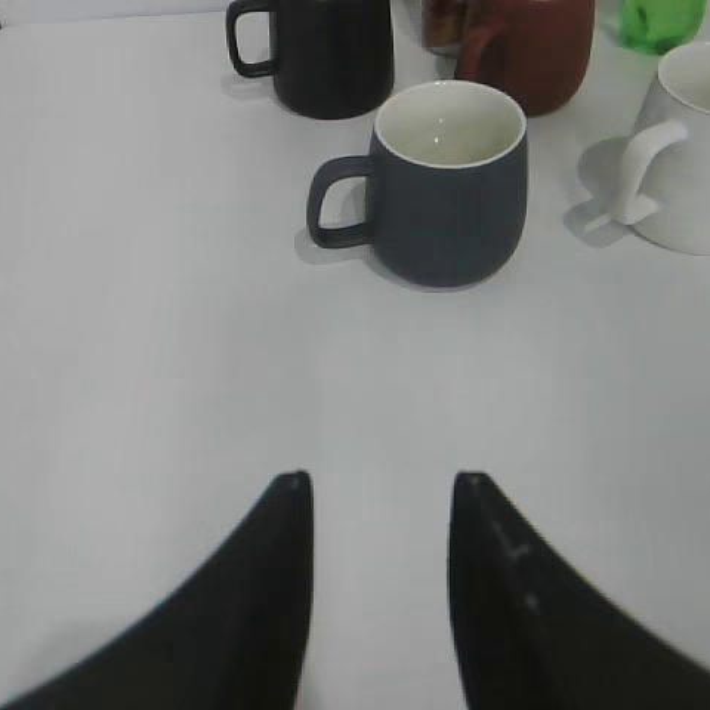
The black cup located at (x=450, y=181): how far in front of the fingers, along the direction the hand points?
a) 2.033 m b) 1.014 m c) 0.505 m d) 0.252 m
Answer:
d) 0.252 m
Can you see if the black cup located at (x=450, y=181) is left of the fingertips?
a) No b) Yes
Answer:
a) No
